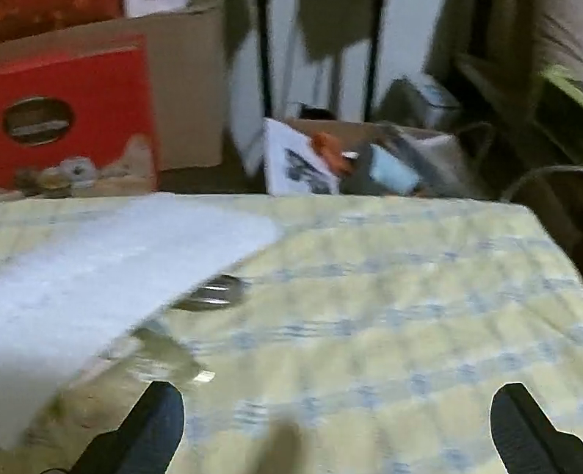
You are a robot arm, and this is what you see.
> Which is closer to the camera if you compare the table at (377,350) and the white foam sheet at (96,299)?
The white foam sheet
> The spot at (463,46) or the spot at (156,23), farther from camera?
The spot at (463,46)
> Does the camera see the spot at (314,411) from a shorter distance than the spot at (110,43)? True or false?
True
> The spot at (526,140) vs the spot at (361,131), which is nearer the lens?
The spot at (526,140)
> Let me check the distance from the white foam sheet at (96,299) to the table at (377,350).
~14.5 cm
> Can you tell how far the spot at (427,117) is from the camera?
~84.2 cm
